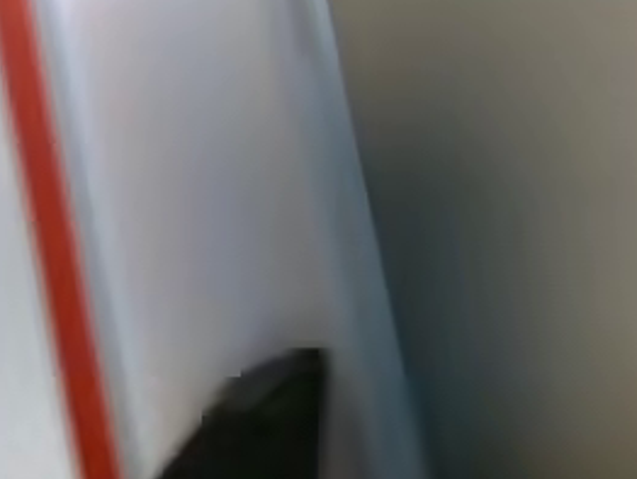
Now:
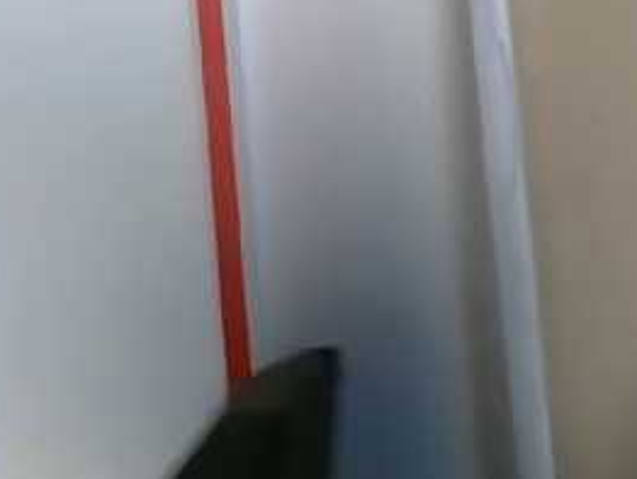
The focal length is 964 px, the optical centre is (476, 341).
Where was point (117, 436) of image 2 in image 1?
out of view
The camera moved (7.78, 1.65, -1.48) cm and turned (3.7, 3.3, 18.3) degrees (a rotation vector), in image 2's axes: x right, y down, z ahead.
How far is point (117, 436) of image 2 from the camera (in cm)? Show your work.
In image 1: out of view, so can't triangulate
Depth: about 13.1 cm
